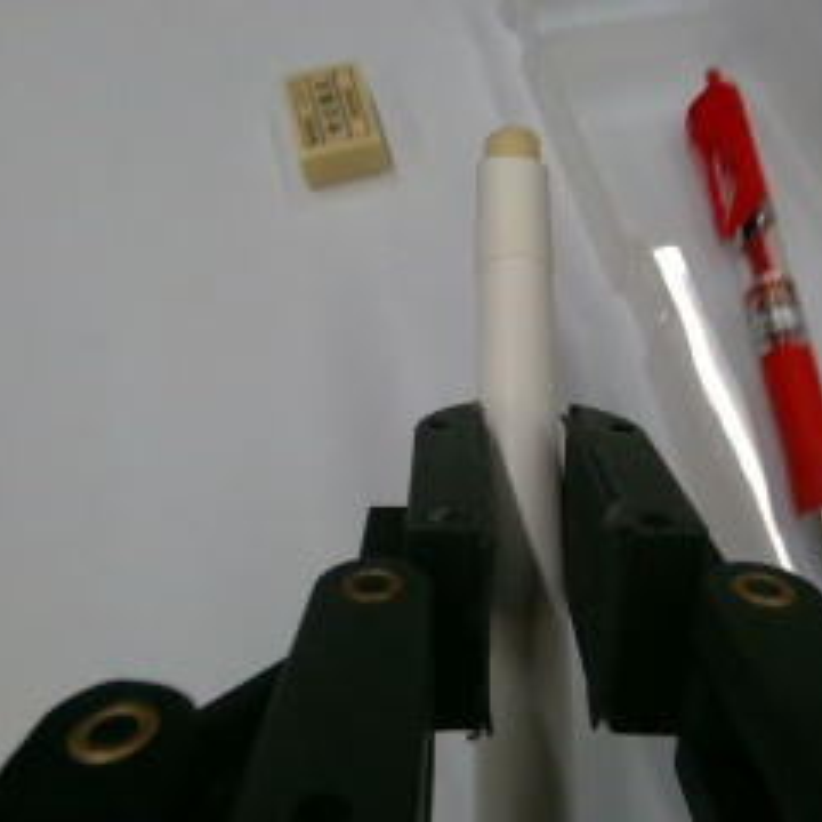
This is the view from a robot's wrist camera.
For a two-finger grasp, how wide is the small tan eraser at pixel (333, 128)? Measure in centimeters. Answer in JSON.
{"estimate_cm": 2.4}
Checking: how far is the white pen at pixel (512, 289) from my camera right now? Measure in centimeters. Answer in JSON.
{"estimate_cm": 9.7}
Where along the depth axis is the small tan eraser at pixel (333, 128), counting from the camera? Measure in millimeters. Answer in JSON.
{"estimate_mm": 199}
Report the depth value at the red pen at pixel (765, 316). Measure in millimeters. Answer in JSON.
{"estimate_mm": 171}
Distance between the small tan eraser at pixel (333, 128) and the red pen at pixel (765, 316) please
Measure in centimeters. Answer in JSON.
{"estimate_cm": 12.0}
